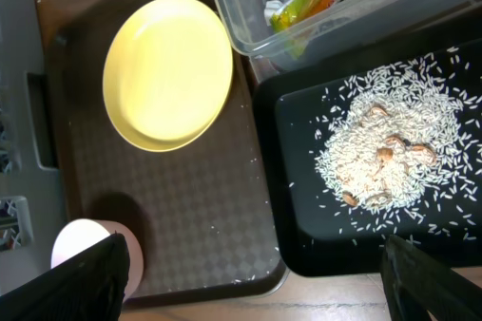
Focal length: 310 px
(1) Could the fingertips reach the dark brown serving tray located at (184, 194) only by traveling more than 0.6 m in a straight line?
Solution: No
(2) Would moving right or moving left take the gripper away from the yellow plate located at (168, 68)?
Solution: Right
(3) Would 0.42 m of travel straight ahead put the fingertips short of the yellow plate located at (168, 68)?
Solution: No
(4) In the picture, does the path from the yellow plate located at (168, 68) to the dark brown serving tray located at (184, 194) go down or up?
Solution: Down
